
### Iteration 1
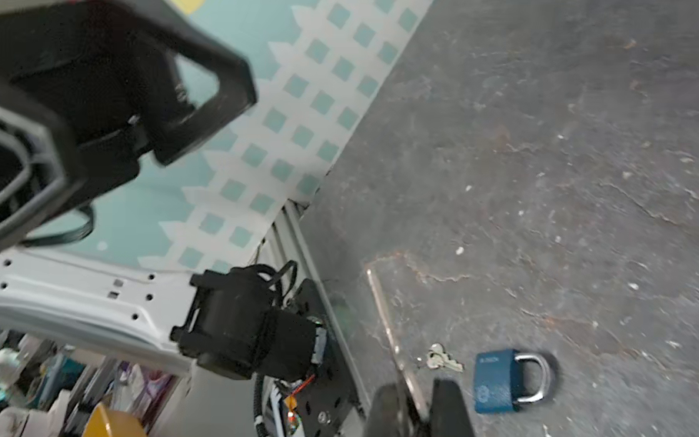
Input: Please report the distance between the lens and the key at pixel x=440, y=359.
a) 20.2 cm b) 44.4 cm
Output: b)

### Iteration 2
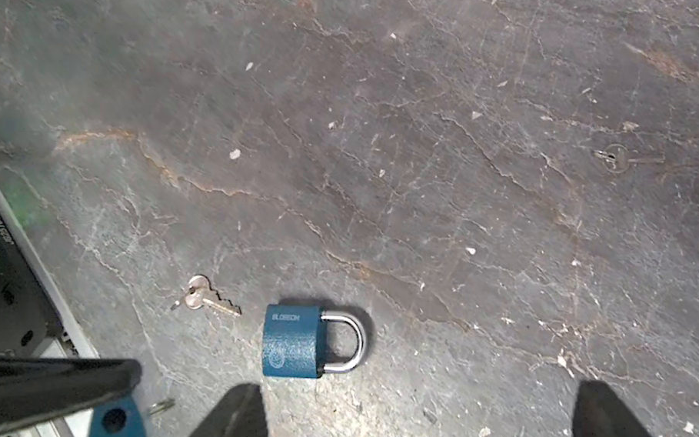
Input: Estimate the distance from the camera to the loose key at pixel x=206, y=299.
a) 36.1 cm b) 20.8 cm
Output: a)

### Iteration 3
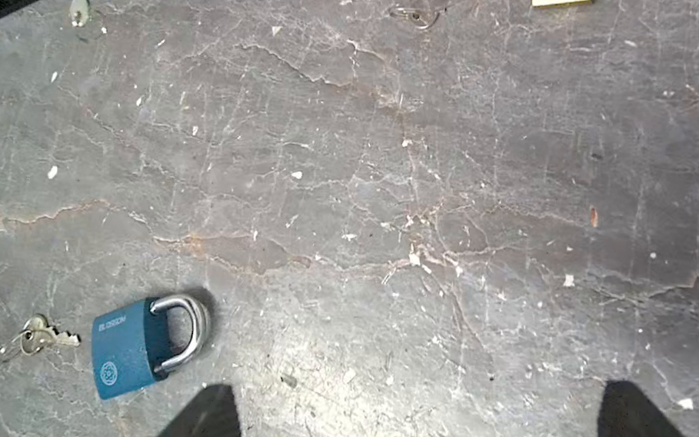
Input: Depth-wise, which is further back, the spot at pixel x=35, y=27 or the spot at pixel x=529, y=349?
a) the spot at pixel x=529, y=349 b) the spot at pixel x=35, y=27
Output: b)
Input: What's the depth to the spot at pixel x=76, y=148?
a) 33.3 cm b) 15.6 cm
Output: a)
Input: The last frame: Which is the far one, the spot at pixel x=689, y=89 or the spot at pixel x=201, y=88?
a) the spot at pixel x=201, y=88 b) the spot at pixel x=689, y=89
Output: a)

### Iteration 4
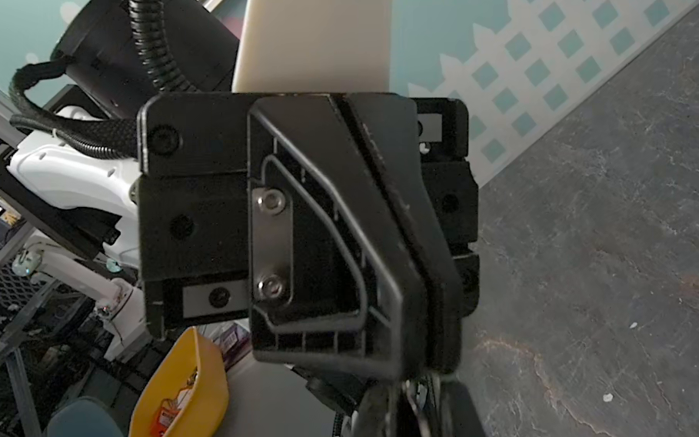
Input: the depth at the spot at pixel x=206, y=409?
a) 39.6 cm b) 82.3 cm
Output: b)
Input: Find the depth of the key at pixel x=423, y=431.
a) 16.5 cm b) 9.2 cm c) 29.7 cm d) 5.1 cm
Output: b)
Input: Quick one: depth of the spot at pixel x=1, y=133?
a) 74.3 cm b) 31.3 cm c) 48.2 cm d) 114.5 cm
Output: a)
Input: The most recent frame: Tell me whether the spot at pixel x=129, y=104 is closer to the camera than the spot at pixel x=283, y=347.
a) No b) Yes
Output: a)
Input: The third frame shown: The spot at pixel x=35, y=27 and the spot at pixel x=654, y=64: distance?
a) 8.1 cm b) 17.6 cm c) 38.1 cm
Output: c)
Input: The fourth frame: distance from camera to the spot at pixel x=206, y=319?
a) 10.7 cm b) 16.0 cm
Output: b)
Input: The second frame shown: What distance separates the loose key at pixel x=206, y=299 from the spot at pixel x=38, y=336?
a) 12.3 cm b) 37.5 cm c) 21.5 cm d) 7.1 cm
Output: a)
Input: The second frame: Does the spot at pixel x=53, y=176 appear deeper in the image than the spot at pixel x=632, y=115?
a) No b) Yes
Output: b)
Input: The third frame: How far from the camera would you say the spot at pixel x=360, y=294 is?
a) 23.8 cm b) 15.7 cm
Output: a)
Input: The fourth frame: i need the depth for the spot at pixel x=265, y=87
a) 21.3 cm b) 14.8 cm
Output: b)
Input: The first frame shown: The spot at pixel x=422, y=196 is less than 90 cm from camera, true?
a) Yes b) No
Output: a)
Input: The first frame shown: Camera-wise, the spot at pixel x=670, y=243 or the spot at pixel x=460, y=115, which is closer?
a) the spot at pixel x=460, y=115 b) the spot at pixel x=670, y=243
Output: b)
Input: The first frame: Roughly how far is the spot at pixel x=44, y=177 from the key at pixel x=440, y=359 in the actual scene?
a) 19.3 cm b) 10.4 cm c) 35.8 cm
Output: c)
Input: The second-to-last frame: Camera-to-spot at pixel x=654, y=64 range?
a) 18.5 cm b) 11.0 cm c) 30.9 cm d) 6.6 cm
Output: a)
